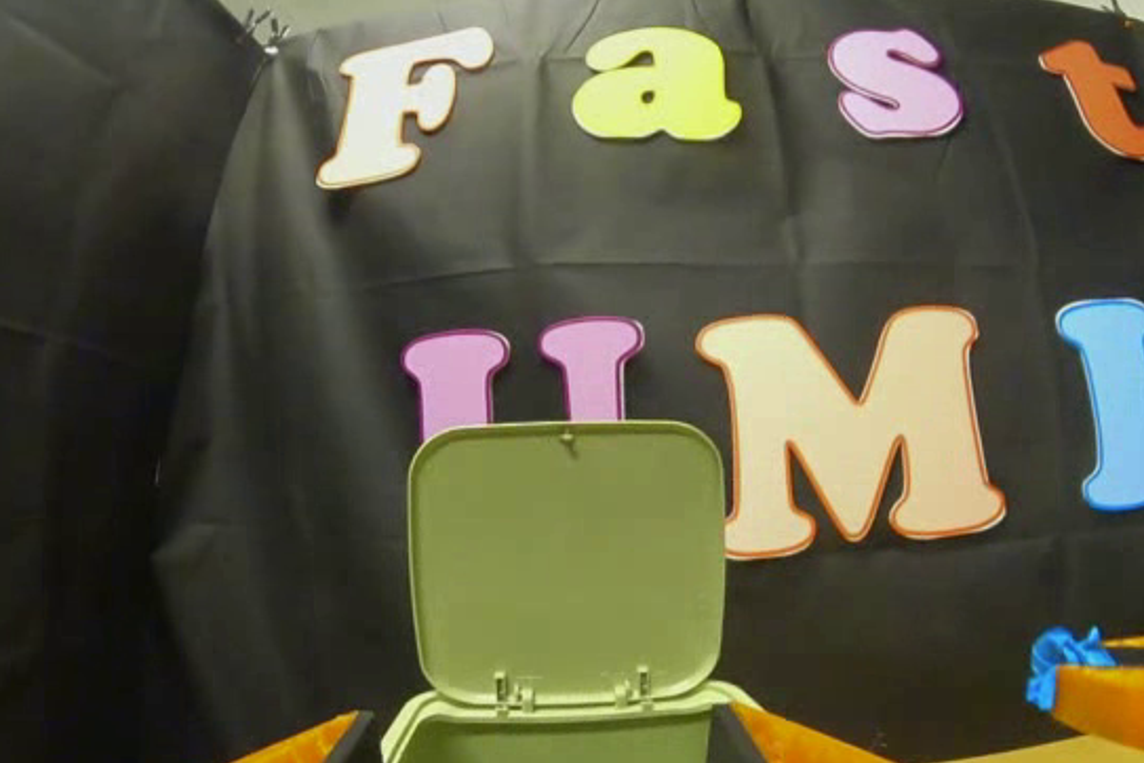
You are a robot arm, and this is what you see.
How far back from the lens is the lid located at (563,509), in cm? 37.8 cm
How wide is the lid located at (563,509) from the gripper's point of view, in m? 0.184 m
